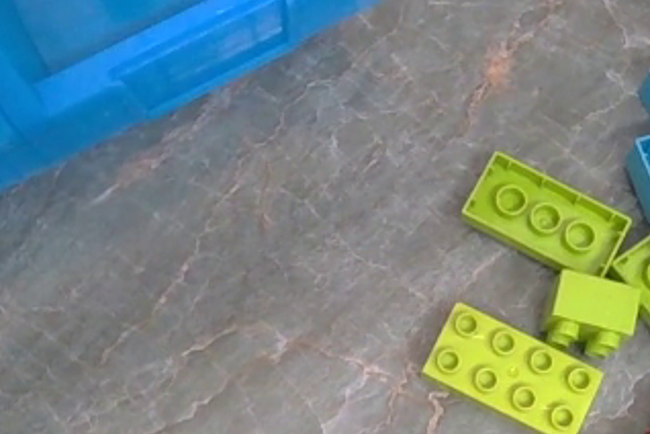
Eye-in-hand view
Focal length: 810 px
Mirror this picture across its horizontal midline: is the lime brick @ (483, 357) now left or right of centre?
Right.
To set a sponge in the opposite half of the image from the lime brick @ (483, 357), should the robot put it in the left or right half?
Left.
